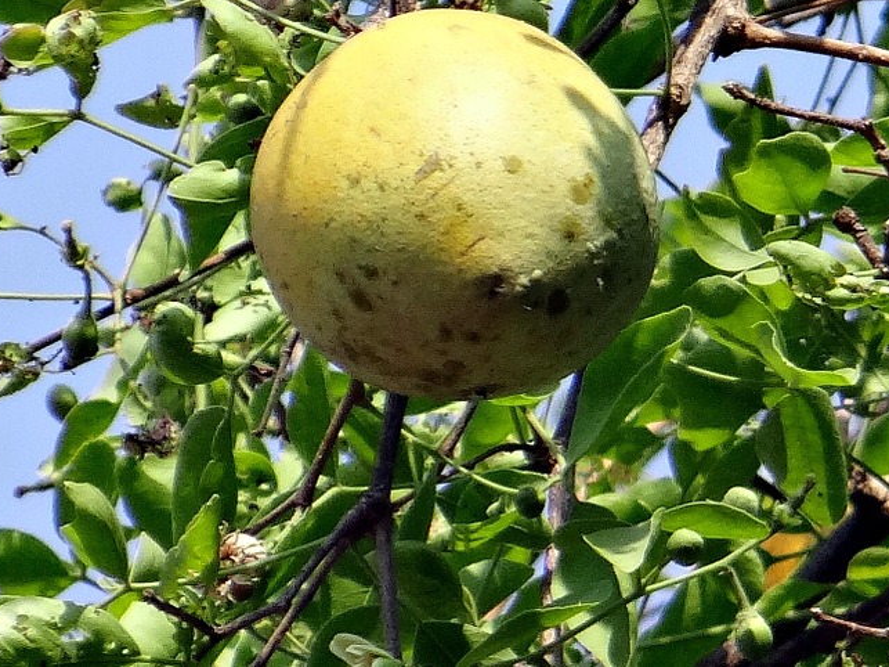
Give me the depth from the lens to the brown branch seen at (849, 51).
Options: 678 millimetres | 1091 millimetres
678 millimetres
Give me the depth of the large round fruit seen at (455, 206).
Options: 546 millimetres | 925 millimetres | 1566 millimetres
546 millimetres
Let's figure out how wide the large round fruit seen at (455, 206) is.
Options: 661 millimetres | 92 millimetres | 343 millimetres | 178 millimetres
92 millimetres
